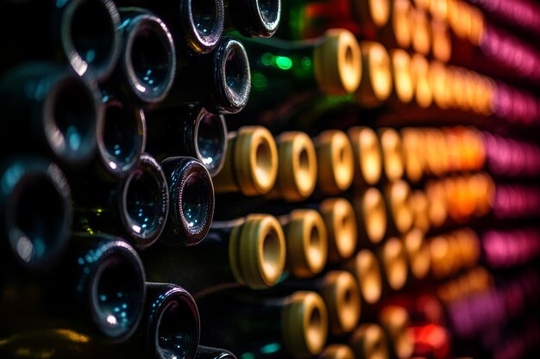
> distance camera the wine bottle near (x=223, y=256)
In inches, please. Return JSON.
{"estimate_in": 27.9}
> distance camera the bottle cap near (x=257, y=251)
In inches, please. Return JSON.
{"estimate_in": 27.5}
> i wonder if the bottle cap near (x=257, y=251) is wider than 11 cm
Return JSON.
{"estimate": false}
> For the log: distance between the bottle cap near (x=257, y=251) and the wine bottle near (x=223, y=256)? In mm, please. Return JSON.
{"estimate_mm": 26}
